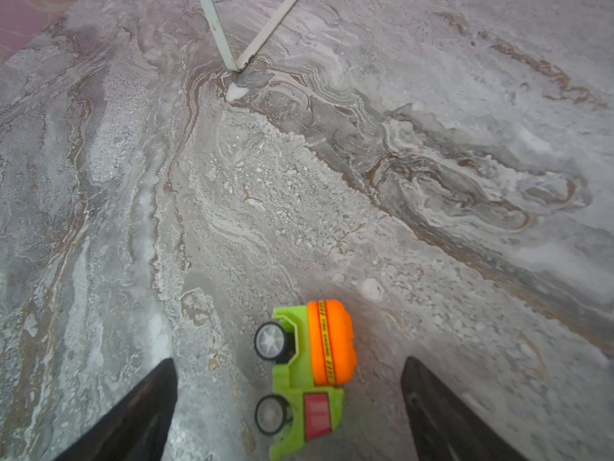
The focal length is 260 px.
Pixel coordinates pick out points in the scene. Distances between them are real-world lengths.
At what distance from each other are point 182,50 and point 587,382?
0.350m

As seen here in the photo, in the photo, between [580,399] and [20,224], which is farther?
[20,224]

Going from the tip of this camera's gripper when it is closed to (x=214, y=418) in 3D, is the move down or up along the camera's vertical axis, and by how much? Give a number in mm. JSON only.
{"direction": "down", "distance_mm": 32}

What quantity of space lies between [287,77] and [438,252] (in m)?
0.164

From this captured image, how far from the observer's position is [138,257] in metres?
0.158

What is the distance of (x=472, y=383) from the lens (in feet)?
0.361

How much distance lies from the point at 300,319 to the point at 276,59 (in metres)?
0.202

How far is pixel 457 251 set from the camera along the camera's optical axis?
0.131 meters

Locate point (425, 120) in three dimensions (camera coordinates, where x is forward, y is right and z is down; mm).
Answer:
(165, 72, -63)

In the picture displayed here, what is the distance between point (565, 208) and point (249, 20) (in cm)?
28.0

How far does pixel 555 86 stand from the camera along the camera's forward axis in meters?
0.160

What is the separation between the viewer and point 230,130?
19.0cm

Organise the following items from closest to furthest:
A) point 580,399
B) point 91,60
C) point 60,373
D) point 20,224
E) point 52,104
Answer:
1. point 580,399
2. point 60,373
3. point 20,224
4. point 52,104
5. point 91,60

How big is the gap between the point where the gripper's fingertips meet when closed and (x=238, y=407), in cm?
4.2

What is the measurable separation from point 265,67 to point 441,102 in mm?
138

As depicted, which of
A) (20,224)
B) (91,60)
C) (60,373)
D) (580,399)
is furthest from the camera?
(91,60)

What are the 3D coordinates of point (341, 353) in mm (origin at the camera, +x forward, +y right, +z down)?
(97, 12, 42)

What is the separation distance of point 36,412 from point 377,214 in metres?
0.211

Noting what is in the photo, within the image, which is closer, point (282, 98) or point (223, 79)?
point (282, 98)

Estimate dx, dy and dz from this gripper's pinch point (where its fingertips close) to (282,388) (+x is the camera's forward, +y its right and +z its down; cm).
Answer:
(-0.3, -0.1, 0.4)

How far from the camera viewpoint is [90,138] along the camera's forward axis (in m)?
0.216

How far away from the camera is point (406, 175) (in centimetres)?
15.2

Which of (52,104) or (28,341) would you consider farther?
(52,104)

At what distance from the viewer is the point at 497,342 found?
0.115 m

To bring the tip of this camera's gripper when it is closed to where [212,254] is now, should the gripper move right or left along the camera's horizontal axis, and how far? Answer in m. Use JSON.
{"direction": "left", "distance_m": 0.050}

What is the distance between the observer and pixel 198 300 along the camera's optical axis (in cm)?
14.0

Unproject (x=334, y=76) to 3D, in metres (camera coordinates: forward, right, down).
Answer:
(0.195, 0.020, -0.108)
